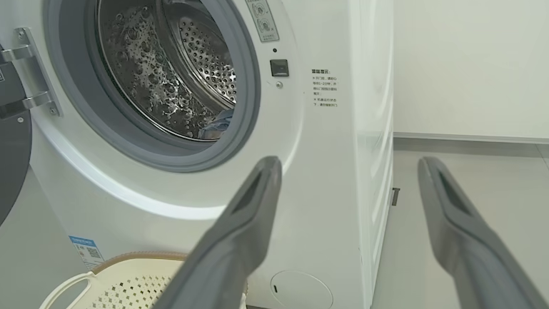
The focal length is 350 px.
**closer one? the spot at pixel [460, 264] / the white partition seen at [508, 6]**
the spot at pixel [460, 264]

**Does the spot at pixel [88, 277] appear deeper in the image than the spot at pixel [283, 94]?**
yes

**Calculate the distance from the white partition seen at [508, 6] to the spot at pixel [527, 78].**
20.8 cm

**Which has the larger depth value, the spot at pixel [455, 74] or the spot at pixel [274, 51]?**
the spot at pixel [455, 74]

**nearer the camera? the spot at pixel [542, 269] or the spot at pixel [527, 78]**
the spot at pixel [542, 269]

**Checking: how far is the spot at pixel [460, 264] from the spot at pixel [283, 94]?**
40.2 cm

